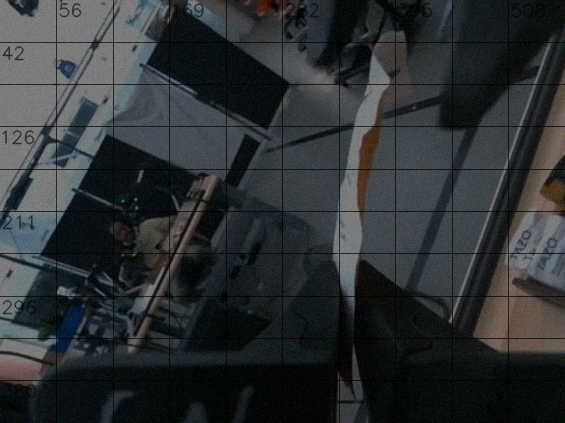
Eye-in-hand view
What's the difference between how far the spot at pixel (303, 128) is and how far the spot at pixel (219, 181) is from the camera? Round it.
Approximately 4ft.
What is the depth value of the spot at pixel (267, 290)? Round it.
Maybe 10ft.
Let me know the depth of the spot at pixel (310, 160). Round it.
12ft from the camera.
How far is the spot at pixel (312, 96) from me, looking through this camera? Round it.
That's 15ft.
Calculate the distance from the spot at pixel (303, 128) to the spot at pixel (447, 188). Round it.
The distance is about 9ft.
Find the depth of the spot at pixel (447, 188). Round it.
Roughly 6ft from the viewpoint.
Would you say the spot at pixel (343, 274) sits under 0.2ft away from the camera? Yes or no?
No
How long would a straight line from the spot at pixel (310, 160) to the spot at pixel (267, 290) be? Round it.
It comes to 4ft.
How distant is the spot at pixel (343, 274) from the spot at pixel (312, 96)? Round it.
Straight line: 15ft.
